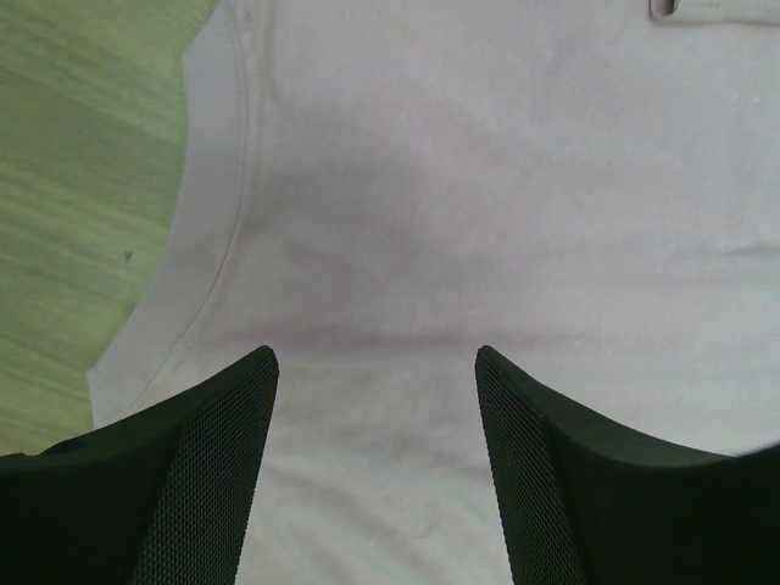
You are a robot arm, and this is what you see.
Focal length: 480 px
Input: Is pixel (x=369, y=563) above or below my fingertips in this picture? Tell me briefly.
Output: Pixel (x=369, y=563) appears below the fingertips in the picture.
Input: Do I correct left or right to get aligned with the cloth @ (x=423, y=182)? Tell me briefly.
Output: Right for the cloth @ (x=423, y=182).
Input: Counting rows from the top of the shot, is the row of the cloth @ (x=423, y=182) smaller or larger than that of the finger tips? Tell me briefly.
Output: The row number is smaller for the cloth @ (x=423, y=182).
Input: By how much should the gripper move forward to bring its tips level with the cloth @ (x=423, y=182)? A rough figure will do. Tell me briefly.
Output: The cloth @ (x=423, y=182) is 8 cm ahead.
